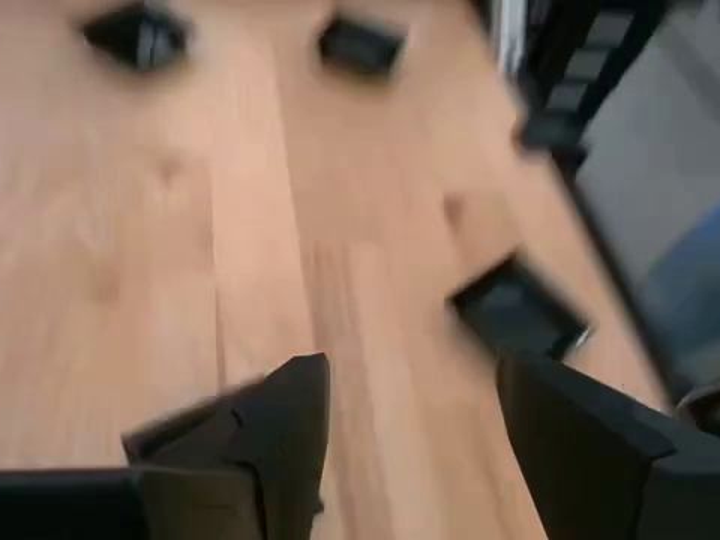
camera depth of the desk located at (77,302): 0.235 meters
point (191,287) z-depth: 0.249 meters
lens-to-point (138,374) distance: 0.221 meters
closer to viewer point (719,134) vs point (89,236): point (89,236)
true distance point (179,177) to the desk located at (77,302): 0.091 meters
